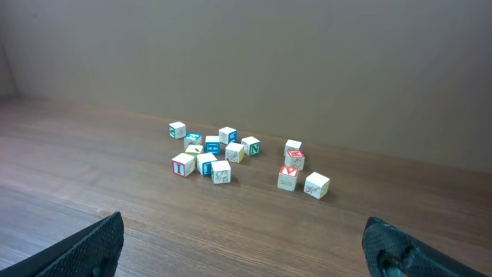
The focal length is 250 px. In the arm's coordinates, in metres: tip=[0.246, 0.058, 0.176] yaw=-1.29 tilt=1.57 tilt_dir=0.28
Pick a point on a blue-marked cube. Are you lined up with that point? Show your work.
Blue-marked cube: pixel (207, 158)
Spot straight below the gripper: below the image
Gap right in the image ≈ -0.059 m
Gap up in the image ≈ 0.337 m
Image right, in the arm's axes = (cos(yaw), sin(yaw)) = (cos(-1.29), sin(-1.29)) = (0.277, -0.961)
Image up, in the arm's axes = (-sin(yaw), cos(yaw)) = (0.961, 0.277)
Move = gap right × image right + gap up × image up = -0.059 × (0.277, -0.961) + 0.337 × (0.961, 0.277) = (0.308, 0.150) m
Goal = tip + move = (0.246, 0.058) + (0.308, 0.150) = (0.554, 0.208) m
Distance to move = √(0.308² + 0.150²) = 0.343 m
Lined up (within 0.02 m)? 0.343 ≥ 0.02, so no
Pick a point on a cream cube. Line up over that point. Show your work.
Cream cube: pixel (317, 184)
Spot straight below the gripper: below the image
Gap right in the image ≈ 0.130 m
Gap up in the image ≈ 0.274 m
Image right, in the arm's axes = (cos(yaw), sin(yaw)) = (cos(-1.29), sin(-1.29)) = (0.277, -0.961)
Image up, in the arm's axes = (-sin(yaw), cos(yaw)) = (0.961, 0.277)
Move = gap right × image right + gap up × image up = 0.130 × (0.277, -0.961) + 0.274 × (0.961, 0.277) = (0.299, -0.049) m
Goal = tip + move = (0.246, 0.058) + (0.299, -0.049) = (0.545, 0.009) m
Distance to move = √(0.299² + (-0.049)²) = 0.303 m
Lined up to begin with (within 0.02 m)? 0.303 ≥ 0.02, so no
